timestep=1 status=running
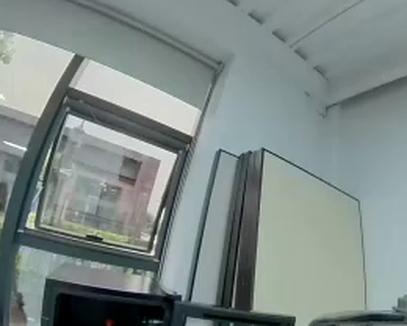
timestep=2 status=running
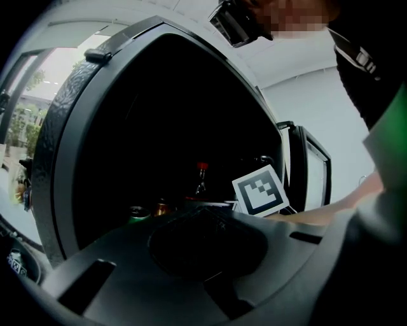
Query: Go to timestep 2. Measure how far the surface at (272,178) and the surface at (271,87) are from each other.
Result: 2.25 meters
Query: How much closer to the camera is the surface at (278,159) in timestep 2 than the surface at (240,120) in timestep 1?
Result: 1.39 meters
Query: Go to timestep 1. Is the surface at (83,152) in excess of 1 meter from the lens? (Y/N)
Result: Y
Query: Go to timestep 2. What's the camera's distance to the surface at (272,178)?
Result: 0.15 meters
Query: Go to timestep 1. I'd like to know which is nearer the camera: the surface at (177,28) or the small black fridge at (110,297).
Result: the small black fridge at (110,297)
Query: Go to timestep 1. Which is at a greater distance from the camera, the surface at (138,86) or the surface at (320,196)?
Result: the surface at (138,86)
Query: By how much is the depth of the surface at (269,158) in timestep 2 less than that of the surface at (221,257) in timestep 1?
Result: 0.97 meters
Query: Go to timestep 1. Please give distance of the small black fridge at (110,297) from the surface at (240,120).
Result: 1.30 meters
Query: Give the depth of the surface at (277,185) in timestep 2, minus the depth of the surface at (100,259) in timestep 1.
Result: -1.24 meters
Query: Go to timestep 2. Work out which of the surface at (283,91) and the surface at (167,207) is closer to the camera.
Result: the surface at (167,207)
